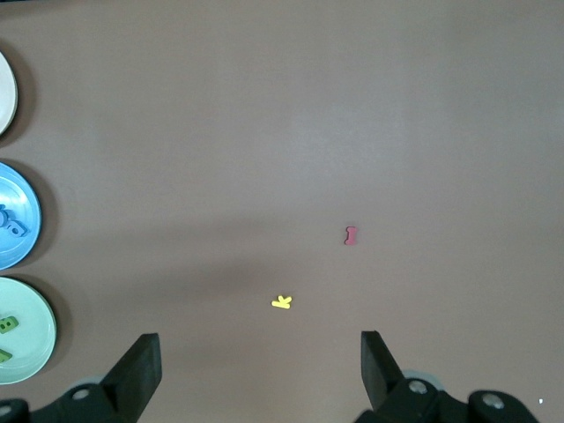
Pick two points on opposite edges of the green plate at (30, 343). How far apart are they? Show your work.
Actual span: about 17.1 cm
Edges: (28, 285), (28, 378)
Span in the image = 378 - 285 = 93 px
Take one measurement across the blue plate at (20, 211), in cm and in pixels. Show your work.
Actual span: about 14.9 cm
Edges: (20, 175), (20, 260)
Span in the image = 260 - 175 = 85 px
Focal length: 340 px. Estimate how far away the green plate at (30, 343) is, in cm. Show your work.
Distance from the camera = focal length * actual span / span in the image = 340 * 17.1 / 93 = 62.5 cm
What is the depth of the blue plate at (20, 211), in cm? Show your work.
Distance from the camera = focal length * actual span / span in the image = 340 * 14.9 / 85 = 59.6 cm
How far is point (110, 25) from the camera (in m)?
0.572
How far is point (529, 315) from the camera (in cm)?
62.9
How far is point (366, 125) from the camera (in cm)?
59.1
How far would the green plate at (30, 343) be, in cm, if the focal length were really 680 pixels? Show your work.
Distance from the camera = focal length * actual span / span in the image = 680 * 17.1 / 93 = 125.0 cm
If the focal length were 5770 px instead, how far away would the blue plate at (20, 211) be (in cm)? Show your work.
Distance from the camera = focal length * actual span / span in the image = 5770 * 14.9 / 85 = 1011.4 cm
